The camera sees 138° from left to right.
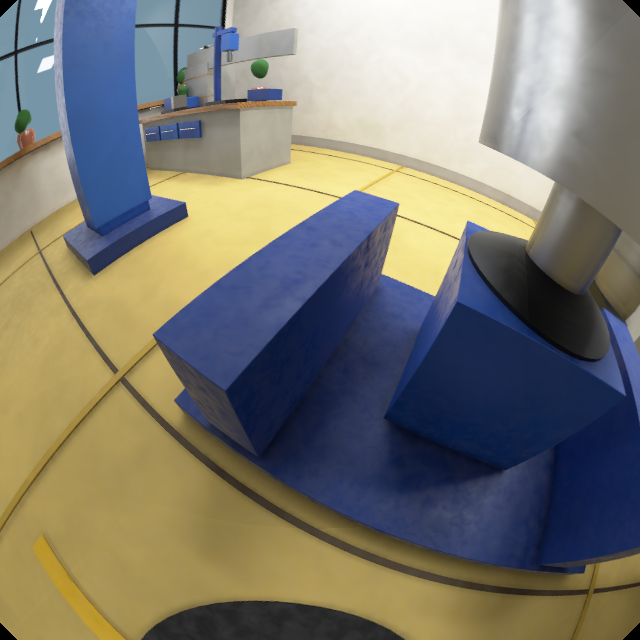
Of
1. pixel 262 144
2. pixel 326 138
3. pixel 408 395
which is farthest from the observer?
pixel 326 138

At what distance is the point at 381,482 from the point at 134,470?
2.412ft

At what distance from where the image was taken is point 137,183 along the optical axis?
1.339 metres

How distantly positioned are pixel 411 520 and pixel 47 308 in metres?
1.997

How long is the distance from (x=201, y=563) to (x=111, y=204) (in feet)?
6.293

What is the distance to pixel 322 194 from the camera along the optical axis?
82.51 inches

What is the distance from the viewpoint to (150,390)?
2.586 feet

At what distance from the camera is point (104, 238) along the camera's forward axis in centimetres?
127.4

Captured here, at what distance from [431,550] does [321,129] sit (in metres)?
4.808

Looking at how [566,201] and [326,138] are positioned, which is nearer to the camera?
[566,201]

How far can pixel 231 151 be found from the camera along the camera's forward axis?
7.031 ft

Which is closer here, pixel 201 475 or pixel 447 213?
pixel 201 475

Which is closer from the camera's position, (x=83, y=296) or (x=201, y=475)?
(x=201, y=475)

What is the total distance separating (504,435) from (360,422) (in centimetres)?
39.7

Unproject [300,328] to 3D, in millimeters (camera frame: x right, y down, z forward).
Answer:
(-37, 16, 499)

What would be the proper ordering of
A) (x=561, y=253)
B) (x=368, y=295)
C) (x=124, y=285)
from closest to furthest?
1. (x=561, y=253)
2. (x=368, y=295)
3. (x=124, y=285)

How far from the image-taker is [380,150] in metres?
3.352

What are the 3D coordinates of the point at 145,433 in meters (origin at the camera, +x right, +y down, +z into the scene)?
(-0.568, 0.370, 0.680)

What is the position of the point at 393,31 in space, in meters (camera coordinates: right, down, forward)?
(0.998, -3.918, 1.951)

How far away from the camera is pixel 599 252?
0.283 metres

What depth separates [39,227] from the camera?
1.795 meters

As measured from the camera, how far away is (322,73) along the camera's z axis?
283.4cm

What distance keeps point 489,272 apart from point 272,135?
9.197 ft
